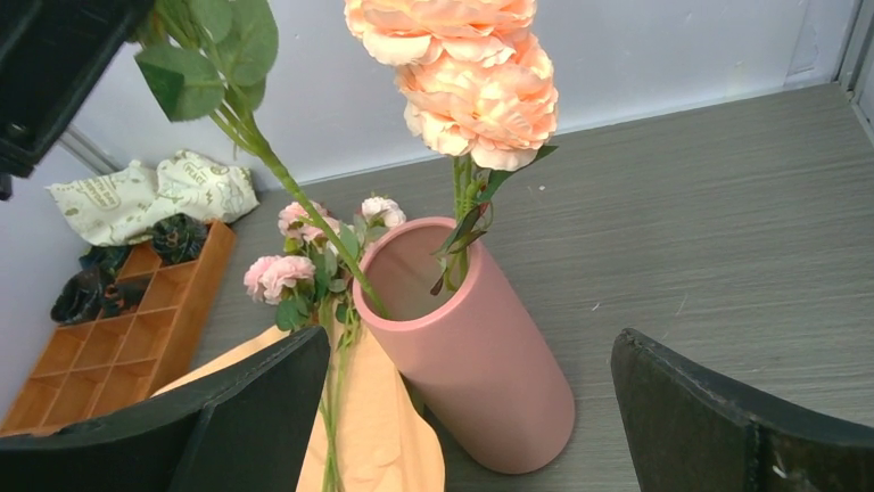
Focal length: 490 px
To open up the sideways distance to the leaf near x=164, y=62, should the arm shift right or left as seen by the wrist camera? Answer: Right.
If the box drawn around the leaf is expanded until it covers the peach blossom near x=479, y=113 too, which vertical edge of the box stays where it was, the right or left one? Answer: Left.
